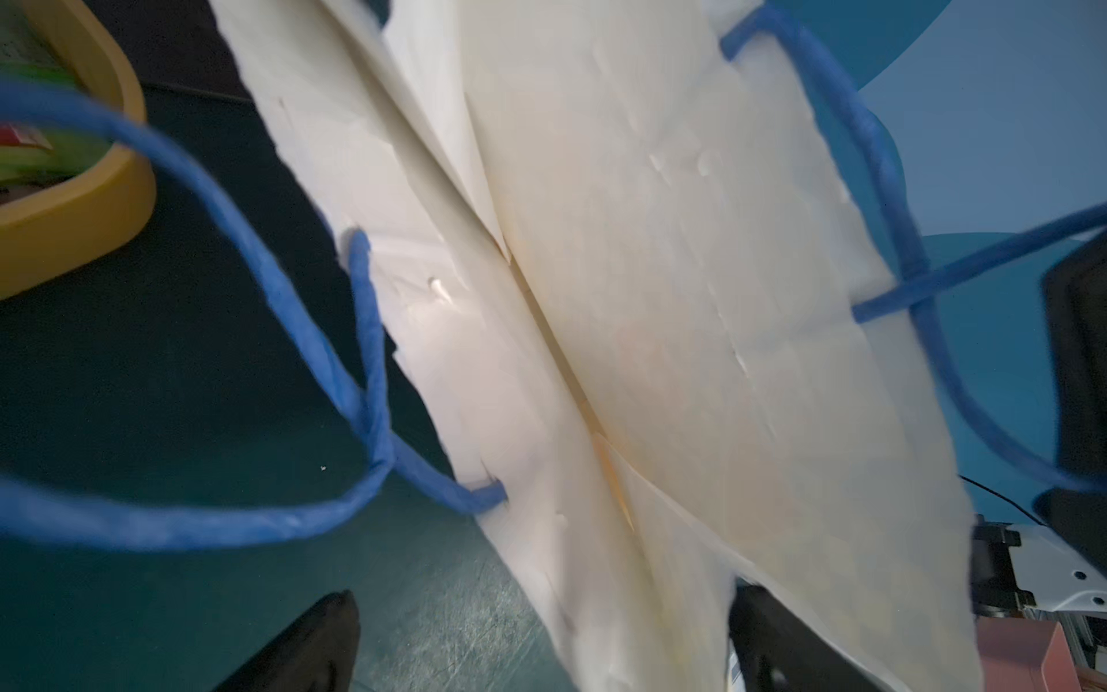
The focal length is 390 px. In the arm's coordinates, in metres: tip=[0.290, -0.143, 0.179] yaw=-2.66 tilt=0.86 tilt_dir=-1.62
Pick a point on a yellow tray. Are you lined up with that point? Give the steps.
Yellow tray: at (86, 222)
Going straight down, the gripper lands at: (409, 519)
Gap right in the image ≈ -0.141 m
Gap up in the image ≈ 0.115 m
Image right, in the arm's axes = (cos(yaw), sin(yaw)) = (cos(-2.66), sin(-2.66)) = (-0.886, -0.463)
Image up, in the arm's axes = (-sin(yaw), cos(yaw)) = (0.463, -0.886)
Move = gap right × image right + gap up × image up = -0.141 × (-0.886, -0.463) + 0.115 × (0.463, -0.886) = (0.178, -0.037) m
Target = tip + move = (0.290, -0.143) + (0.178, -0.037) = (0.468, -0.180) m
Length of the move = √(0.178² + (-0.037)²) = 0.182 m
Lined up (within 0.02 m)? 0.182 ≥ 0.02, so no
